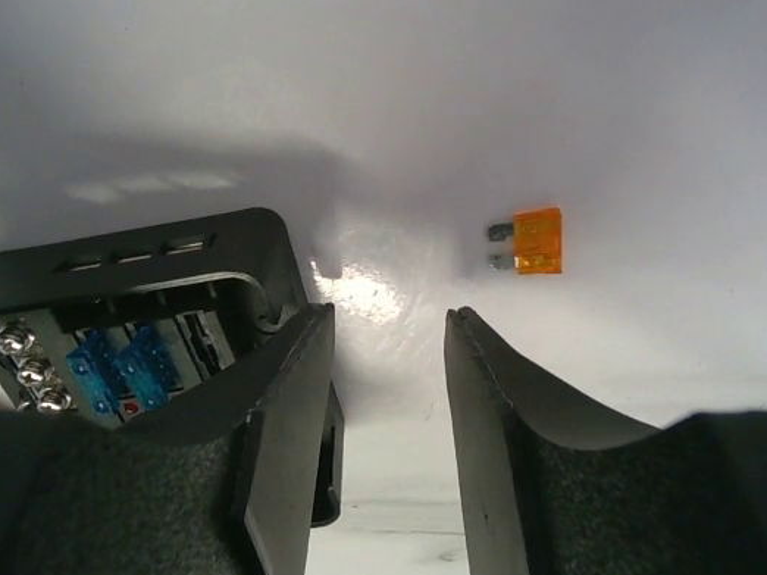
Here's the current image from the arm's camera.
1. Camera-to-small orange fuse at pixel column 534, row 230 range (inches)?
6.0 inches.
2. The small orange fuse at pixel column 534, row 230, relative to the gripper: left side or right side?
Right.
